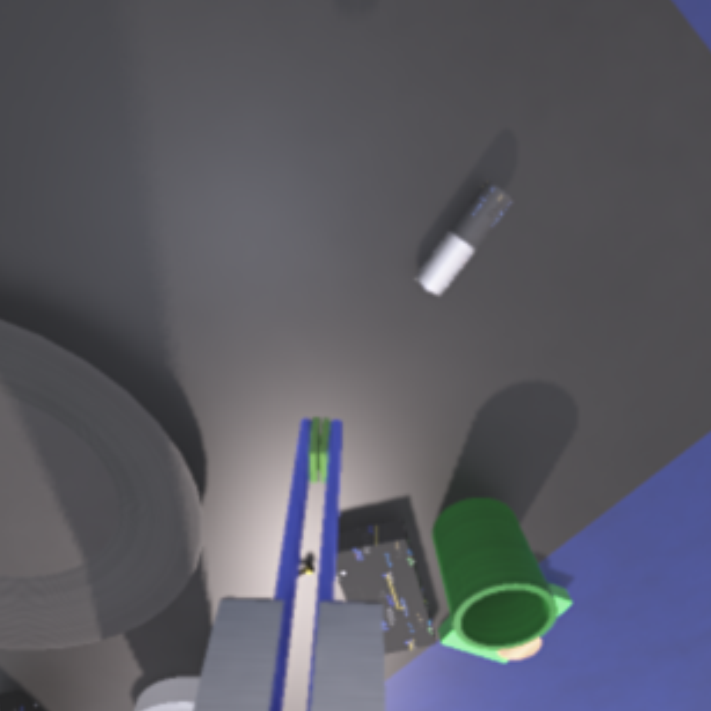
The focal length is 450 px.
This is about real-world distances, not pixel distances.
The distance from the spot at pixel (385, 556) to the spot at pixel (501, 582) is 7.4 centimetres.
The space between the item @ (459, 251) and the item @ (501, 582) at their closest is 13.8 centimetres.
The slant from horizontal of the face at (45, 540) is 0 degrees.
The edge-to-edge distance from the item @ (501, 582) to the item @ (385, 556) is 1.5 centimetres.
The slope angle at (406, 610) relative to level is 0 degrees.
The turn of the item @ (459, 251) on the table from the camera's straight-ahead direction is 39 degrees.
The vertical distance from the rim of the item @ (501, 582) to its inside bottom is 5.4 centimetres.
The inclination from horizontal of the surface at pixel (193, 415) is 0 degrees.
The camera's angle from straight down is 27 degrees.
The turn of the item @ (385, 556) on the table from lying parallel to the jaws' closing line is 74 degrees.
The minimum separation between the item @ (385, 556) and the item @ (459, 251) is 14.9 centimetres.
